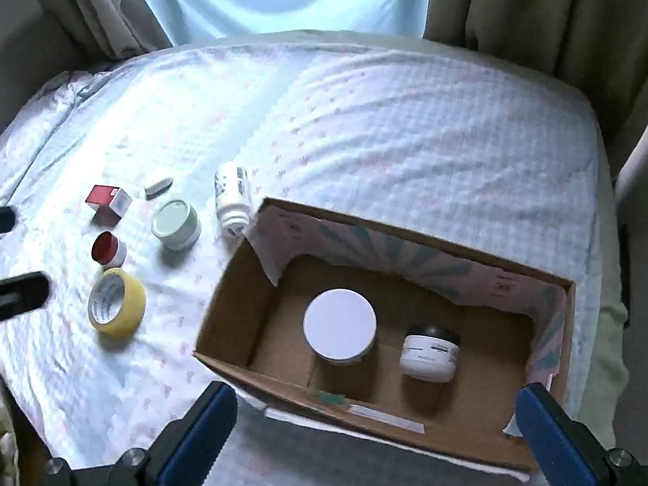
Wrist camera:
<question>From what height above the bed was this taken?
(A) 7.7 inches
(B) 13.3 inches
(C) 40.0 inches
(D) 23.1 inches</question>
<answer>(B)</answer>
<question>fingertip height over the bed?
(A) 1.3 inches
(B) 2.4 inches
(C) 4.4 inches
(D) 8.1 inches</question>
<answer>(D)</answer>
